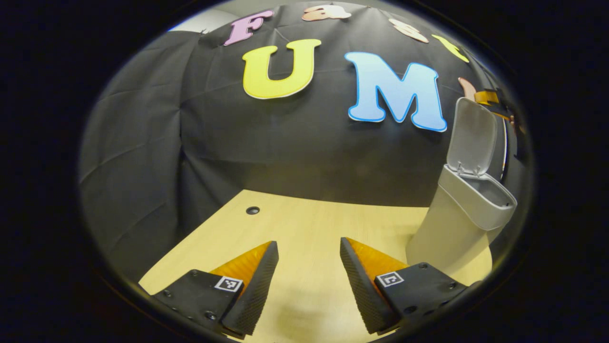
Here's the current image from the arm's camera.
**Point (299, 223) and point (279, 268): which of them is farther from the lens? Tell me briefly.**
That's point (299, 223).

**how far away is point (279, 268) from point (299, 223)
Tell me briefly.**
Approximately 24.4 cm.

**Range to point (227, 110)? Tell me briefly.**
61.6 cm.

